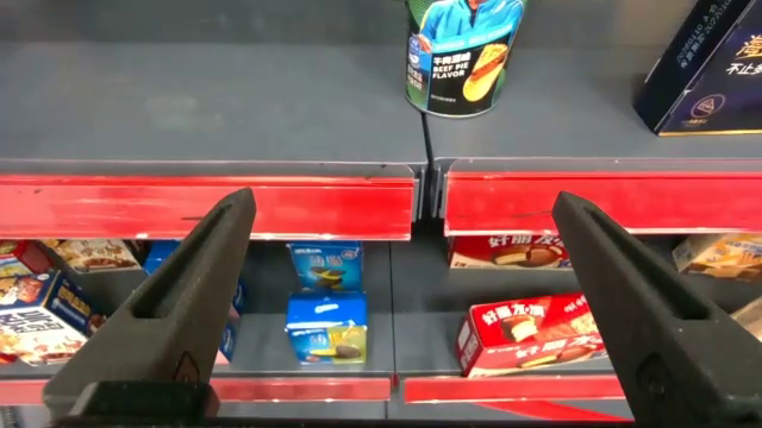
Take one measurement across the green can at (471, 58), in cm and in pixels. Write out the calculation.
True span ≈ 6.2 cm
Edge pixels: (407, 58), (507, 58)
Apparent span = 507 − 407 = 100 px
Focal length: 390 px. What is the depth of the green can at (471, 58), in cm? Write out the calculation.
Depth = focal length × true span / apparent span = 390 × 6.2 / 100 = 24.2 cm
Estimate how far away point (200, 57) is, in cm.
30.8
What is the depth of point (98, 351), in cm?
6.6
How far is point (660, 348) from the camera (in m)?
0.075
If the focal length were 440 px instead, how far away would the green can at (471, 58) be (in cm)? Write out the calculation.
Depth = focal length × true span / apparent span = 440 × 6.2 / 100 = 27.3 cm
